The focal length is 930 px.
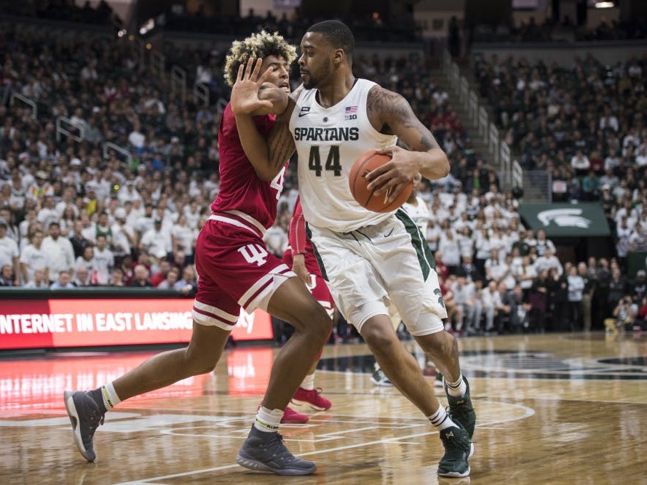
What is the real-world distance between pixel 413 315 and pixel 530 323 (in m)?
16.6

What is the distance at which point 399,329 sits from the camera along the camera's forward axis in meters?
18.6

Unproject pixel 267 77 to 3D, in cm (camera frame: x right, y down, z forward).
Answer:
(-32, -94, 525)

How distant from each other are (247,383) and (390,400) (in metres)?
2.13

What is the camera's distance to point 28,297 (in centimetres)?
1325

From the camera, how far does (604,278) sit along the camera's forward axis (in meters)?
22.0

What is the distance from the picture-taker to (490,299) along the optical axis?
20.3m

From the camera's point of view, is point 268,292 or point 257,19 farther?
point 257,19

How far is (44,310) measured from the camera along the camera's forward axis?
1345 centimetres

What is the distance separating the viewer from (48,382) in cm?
976

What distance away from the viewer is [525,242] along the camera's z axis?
21993mm

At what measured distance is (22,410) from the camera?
24.3ft

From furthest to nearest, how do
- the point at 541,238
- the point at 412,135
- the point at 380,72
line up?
1. the point at 380,72
2. the point at 541,238
3. the point at 412,135

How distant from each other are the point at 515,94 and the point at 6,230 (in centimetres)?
2031

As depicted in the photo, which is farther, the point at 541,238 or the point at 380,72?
the point at 380,72

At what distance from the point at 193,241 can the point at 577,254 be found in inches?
529

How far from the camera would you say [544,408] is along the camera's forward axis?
23.4 feet

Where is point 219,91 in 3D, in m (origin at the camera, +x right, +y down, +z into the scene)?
(-3.09, -4.50, 27.53)

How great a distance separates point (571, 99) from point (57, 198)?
752 inches

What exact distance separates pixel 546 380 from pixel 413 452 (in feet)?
15.1

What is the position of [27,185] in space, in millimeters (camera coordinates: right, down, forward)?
(-5414, -1038, 16893)

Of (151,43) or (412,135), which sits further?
(151,43)

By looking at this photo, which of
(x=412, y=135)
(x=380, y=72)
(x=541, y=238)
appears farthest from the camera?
(x=380, y=72)
